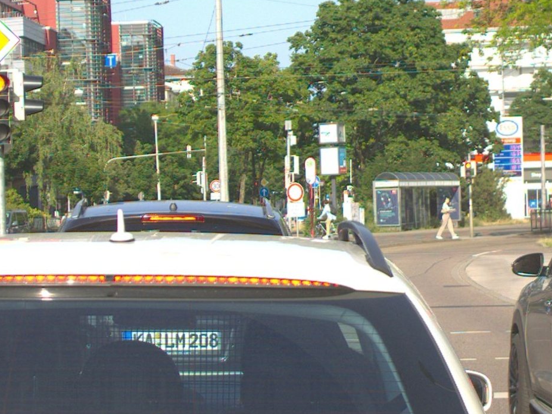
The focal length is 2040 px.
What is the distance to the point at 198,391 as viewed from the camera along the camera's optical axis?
12.2 ft

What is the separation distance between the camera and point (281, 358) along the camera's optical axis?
137 inches

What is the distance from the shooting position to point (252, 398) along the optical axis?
11.7 feet

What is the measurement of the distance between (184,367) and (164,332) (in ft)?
0.56

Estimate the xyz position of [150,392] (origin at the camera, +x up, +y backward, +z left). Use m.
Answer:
(-0.33, -3.69, 0.23)

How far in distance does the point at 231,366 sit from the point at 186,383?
155mm

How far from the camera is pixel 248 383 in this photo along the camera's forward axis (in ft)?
12.2

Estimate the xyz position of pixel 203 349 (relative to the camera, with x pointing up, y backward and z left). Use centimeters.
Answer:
(-25, -358, 13)

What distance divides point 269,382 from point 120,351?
0.28 m

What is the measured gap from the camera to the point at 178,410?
13.0ft

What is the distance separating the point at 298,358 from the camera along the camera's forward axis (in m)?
3.62

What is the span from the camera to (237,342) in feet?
11.7

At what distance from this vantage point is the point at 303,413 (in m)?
3.53

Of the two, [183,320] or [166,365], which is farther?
[183,320]

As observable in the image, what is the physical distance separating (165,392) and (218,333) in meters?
0.22

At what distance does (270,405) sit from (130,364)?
0.25 m

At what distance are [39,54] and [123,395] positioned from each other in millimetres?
19729

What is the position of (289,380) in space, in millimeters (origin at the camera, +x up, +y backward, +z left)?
(-292, -3452, -23)

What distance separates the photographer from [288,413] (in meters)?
3.50
